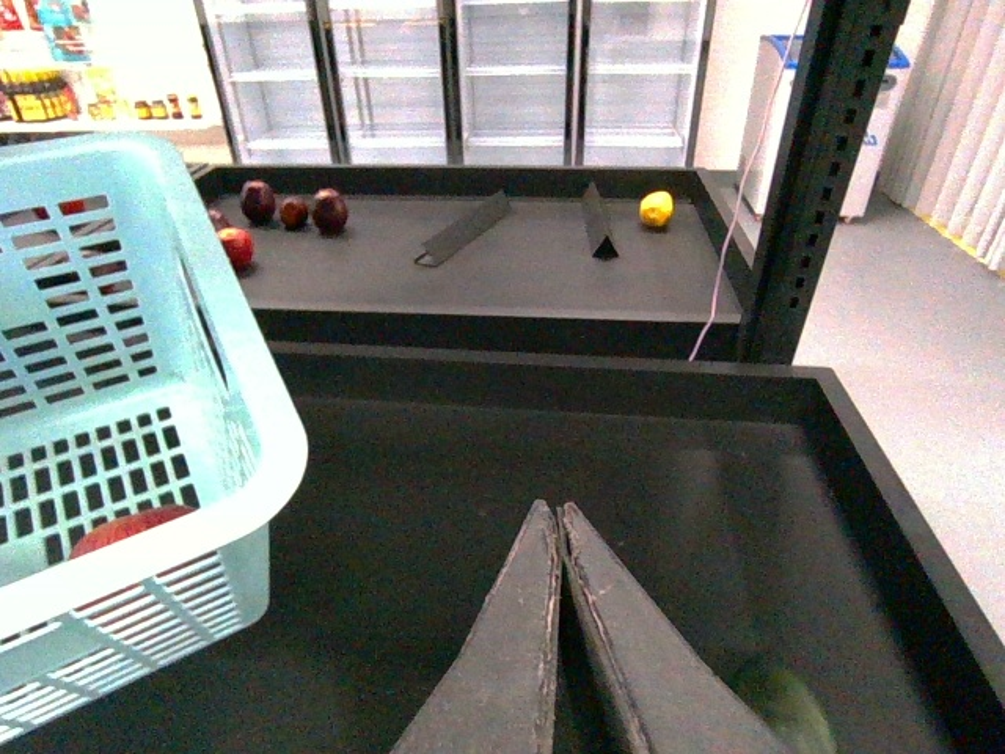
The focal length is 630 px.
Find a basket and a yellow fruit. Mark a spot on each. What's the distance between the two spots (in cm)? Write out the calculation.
Basket: pixel (237, 395), depth: about 25.4 cm
Yellow fruit: pixel (655, 209), depth: about 125.0 cm
Gap in the image plane: about 54.5 cm
Depth gap = 125.0 - 25.4 = 99.6 cm
Total distance = sqrt(gap in the image plane^2 + depth gap^2) = sqrt(54.5^2 + 99.6^2) = 113.5 cm
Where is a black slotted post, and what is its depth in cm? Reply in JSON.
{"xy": [817, 175], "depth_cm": 61.3}
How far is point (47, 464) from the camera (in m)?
0.410
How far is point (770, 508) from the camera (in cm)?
64.7
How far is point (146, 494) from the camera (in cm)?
37.5
